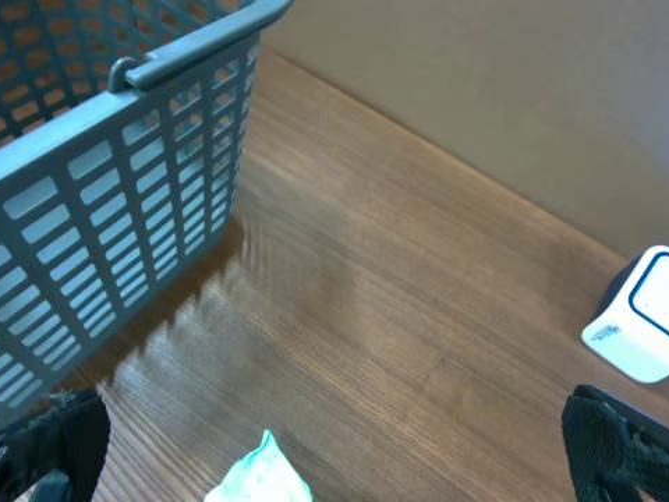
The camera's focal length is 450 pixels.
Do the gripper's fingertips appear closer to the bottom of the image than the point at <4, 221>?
yes
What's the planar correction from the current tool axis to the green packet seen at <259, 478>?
63 mm left; 244 mm down
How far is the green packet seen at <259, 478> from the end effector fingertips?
302 mm
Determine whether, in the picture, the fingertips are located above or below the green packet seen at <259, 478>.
above
